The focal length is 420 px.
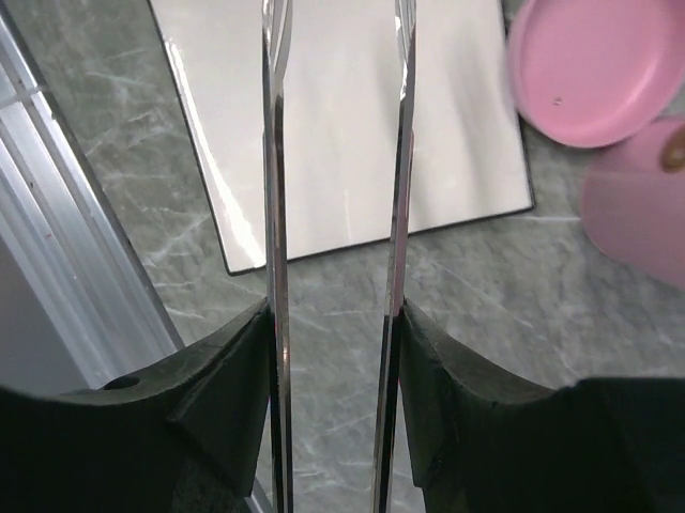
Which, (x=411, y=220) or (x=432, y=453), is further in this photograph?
(x=411, y=220)

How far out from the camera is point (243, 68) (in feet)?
0.902

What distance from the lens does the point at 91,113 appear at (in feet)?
0.996

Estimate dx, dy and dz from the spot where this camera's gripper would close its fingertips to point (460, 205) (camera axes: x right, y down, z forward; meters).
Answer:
(0.080, -0.051, 0.134)

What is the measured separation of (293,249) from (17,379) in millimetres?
284

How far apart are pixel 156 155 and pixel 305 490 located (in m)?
0.309

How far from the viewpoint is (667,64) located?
256mm

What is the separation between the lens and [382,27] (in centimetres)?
26.4

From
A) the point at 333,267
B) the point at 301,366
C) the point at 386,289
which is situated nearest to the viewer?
the point at 386,289

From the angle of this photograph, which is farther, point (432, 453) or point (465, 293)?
point (465, 293)

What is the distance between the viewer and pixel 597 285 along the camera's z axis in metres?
0.310

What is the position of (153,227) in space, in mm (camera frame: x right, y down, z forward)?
(-151, -21, 322)

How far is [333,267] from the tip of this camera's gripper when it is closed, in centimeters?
17.1

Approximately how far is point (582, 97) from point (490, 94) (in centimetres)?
6.1

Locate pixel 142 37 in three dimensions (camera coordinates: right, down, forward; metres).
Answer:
(-0.144, -0.150, 0.288)

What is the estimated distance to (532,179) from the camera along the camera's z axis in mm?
294

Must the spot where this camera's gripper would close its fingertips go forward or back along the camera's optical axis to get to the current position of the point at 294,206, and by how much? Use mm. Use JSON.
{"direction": "forward", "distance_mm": 144}

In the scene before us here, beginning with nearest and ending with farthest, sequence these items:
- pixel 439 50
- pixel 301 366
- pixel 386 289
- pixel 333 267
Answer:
pixel 439 50 < pixel 386 289 < pixel 333 267 < pixel 301 366

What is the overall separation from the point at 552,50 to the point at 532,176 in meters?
0.080

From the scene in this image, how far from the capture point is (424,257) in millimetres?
313

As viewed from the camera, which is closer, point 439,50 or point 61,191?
point 439,50

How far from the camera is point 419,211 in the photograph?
0.288 metres

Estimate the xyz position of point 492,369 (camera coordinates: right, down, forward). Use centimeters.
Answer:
(2.9, 2.3, 8.5)

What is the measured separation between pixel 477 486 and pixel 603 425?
0.035 meters

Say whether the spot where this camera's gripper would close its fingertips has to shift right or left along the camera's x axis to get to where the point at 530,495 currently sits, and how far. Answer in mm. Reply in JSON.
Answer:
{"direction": "right", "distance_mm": 25}

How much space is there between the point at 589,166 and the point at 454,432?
0.284m

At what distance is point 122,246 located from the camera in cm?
32.7
